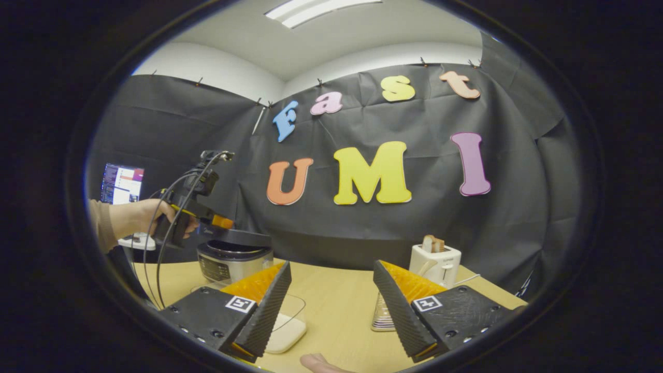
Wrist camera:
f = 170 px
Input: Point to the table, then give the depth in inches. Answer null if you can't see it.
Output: column 332, row 300, 16.9 inches
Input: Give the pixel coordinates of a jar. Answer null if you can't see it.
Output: null
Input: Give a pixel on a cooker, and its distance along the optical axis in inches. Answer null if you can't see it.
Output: column 233, row 258, 14.8 inches
